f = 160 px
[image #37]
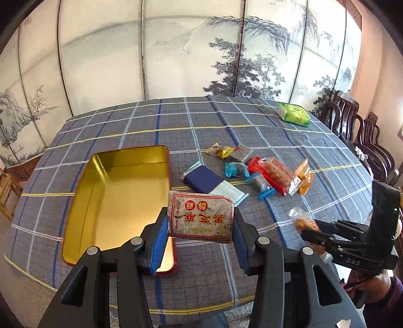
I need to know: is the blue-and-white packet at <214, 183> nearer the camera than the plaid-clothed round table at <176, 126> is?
Yes.
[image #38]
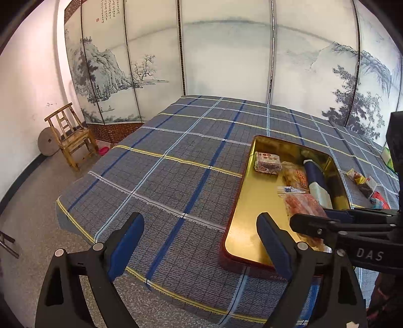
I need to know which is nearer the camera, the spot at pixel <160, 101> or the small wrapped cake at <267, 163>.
That's the small wrapped cake at <267, 163>.
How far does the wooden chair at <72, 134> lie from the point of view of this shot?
The wooden chair at <72, 134> sits about 132.9cm away.
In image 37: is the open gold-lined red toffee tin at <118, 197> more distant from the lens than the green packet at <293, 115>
No.
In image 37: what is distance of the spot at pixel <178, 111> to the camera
That's 53.7cm.
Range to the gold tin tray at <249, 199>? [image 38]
23.2cm.
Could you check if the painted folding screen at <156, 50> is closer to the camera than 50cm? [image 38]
No.
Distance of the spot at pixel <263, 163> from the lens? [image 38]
Around 26.2cm.
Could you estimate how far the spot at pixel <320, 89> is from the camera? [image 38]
Depth: 53.3cm.
